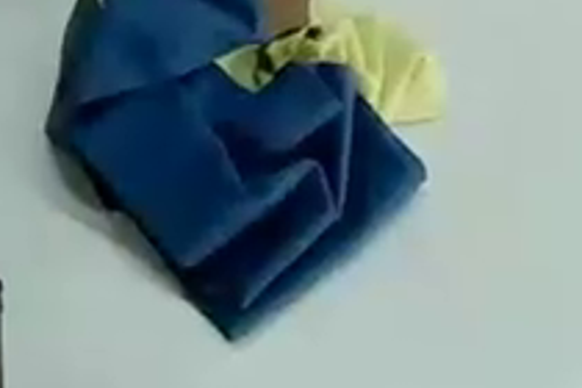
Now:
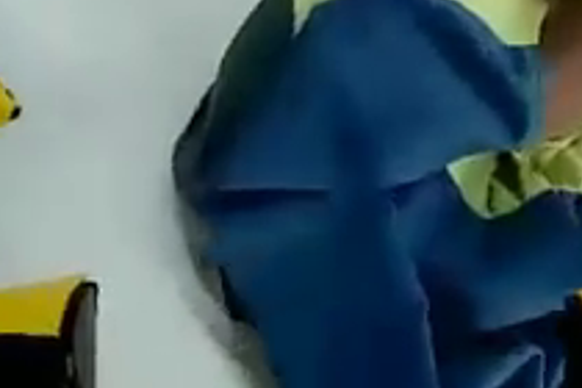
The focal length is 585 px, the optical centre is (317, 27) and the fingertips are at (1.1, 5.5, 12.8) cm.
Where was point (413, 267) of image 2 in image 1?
[208, 124]
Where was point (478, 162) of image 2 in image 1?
[239, 56]
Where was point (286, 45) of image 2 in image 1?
[96, 17]
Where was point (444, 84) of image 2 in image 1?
[198, 8]
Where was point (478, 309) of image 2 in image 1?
[263, 142]
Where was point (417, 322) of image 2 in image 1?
[220, 158]
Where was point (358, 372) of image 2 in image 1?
[191, 199]
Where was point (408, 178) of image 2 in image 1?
[188, 69]
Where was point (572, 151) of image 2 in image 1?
[309, 39]
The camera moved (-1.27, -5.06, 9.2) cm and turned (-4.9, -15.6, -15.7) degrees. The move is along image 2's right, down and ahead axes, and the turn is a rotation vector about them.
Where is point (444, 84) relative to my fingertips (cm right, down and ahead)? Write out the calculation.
Match in image 1: (198, 8)
Lens distortion: small
Corrected for the turn = (198, 8) rotated by (4.9, 15.6, 15.7) degrees = (373, -51)
Shift in y = -51 − 84 = -135 px
Pixels from centre = -51 − 27 = -78 px
Depth = (focal length × move down − pixels from centre × move ahead) ÷ shift = (585 × (-5.06) − (-78) × 9.2) ÷ (-135) = (-2960.1 − (-717.6)) ÷ (-135) = -2242.5 ÷ (-135) = 16.6 cm
Right of the camera = (x − centre x) × depth ÷ focal length = (444 − 317) × 16.6 ÷ 585 = 3.6 cm
Down from the camera = (y − centre y) × depth ÷ focal length = (84 − 27) × 16.6 ÷ 585 = 1.6 cm
Offset = (right, down, depth) − fingertips = (3.6, 1.6, 16.6) − (1.1, 5.5, 12.8) = (2.5, -3.9, 3.8) cm
Between the fingers? no
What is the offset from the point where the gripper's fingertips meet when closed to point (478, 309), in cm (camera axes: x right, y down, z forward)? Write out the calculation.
Match in image 1: (263, 142)
Lens distortion: too large to triangulate
Depth ≈ 14.2 cm
Right of the camera ≈ 4.4 cm
Down from the camera ≈ 7.7 cm
Offset = (right, down, depth) − fingertips = (4.4, 7.7, 14.2) − (1.1, 5.5, 12.8) = (3.3, 2.2, 1.4) cm
Between the fingers? no
